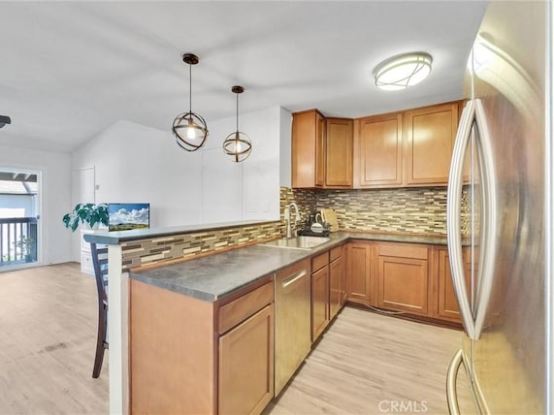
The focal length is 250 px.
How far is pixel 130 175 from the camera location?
4625mm

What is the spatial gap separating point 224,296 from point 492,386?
2.89 feet

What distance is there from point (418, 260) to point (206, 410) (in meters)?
2.40

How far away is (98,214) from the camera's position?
437 centimetres

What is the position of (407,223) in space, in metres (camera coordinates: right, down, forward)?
(1.63, 0.20, 3.26)

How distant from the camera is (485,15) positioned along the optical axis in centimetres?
71

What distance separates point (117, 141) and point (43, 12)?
12.0 ft

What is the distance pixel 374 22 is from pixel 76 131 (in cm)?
553

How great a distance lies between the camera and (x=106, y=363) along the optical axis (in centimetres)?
192

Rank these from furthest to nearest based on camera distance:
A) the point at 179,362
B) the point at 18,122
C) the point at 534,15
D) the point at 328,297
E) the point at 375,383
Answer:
the point at 18,122, the point at 328,297, the point at 375,383, the point at 179,362, the point at 534,15

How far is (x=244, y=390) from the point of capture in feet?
4.13

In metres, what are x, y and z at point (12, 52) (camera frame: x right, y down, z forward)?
(-2.10, -1.23, 1.88)

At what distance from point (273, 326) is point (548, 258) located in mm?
1326

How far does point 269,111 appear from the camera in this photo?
2.93 meters

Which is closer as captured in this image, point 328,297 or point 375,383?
point 375,383

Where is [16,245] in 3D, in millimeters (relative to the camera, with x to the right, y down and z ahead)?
(-5323, 783, 4868)

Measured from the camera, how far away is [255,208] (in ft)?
9.95

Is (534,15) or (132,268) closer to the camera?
(534,15)

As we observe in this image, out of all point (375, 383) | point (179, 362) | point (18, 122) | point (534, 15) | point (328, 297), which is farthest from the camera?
point (18, 122)

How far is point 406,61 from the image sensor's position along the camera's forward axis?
1.97 metres

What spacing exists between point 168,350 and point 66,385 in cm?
119

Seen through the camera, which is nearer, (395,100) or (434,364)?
(434,364)

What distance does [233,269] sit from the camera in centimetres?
145
